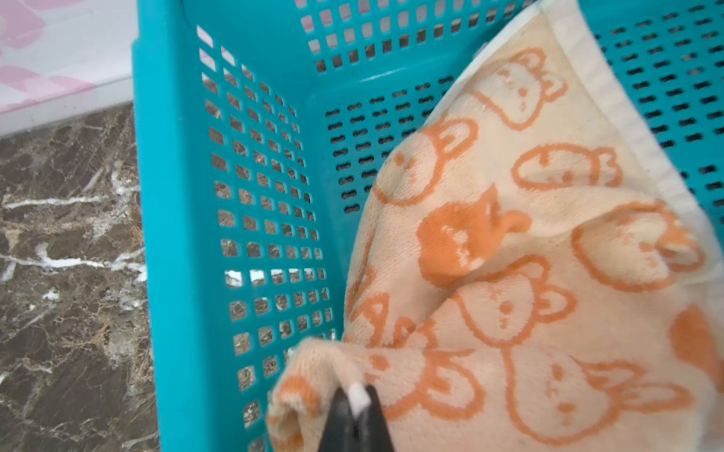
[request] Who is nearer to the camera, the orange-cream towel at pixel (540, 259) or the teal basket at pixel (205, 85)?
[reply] the teal basket
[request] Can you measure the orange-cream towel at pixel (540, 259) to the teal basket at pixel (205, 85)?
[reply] approximately 16.8 centimetres
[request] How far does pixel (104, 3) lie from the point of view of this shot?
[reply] approximately 20.0 centimetres
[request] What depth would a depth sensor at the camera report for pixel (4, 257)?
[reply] approximately 22.5 centimetres
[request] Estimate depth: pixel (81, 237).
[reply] approximately 22.0 centimetres
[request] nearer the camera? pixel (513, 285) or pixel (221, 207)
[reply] pixel (221, 207)
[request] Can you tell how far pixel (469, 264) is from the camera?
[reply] approximately 15.2 centimetres
